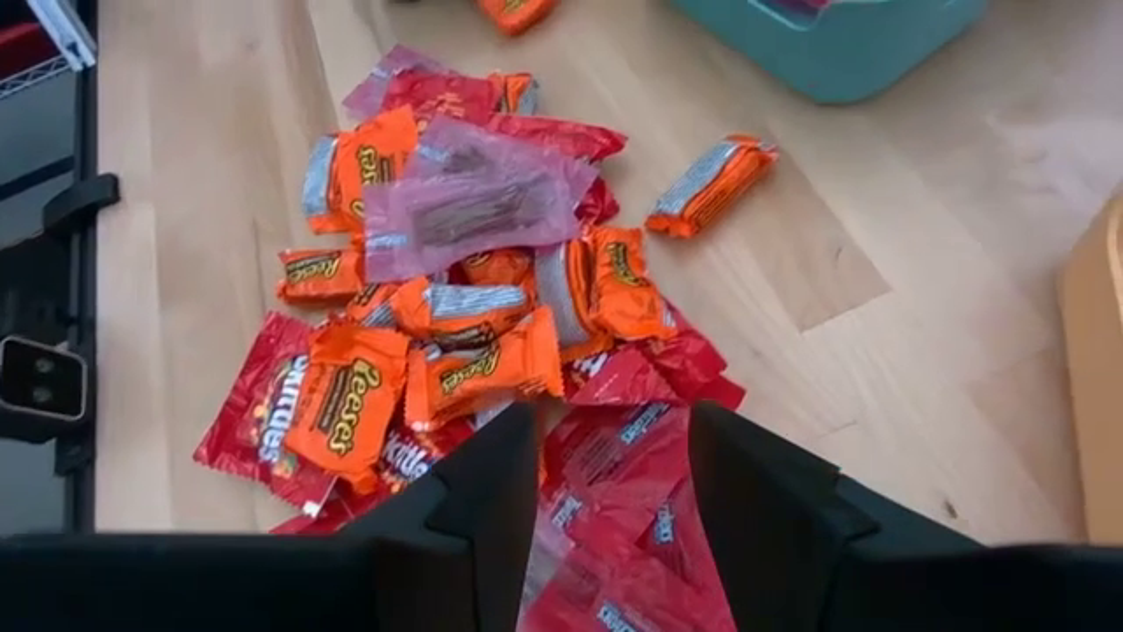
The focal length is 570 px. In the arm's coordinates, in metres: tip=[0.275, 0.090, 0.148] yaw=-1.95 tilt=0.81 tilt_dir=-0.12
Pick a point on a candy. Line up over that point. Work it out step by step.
Candy: at (734, 164)
Where the gripper would land: (679, 501)
Error right in the image ~ 0.041 m
Error up in the image ~ 0.163 m
Image right, in the arm's axes = (cos(yaw), sin(yaw)) = (cos(-1.95), sin(-1.95)) = (-0.370, -0.929)
Image up, in the arm's axes = (-sin(yaw), cos(yaw)) = (0.929, -0.370)
Move = error right * image right + error up * image up = 0.041 * (-0.370, -0.929) + 0.163 * (0.929, -0.370) = (0.136, -0.098) m
New position = tip + move = (0.275, 0.090) + (0.136, -0.098) = (0.411, -0.008) m
Length of the move = sqrt(0.136**2 + (-0.098)**2) = 0.168 m
Lined up before the move (within 0.02 m)? 0.168 >= 0.02, so no
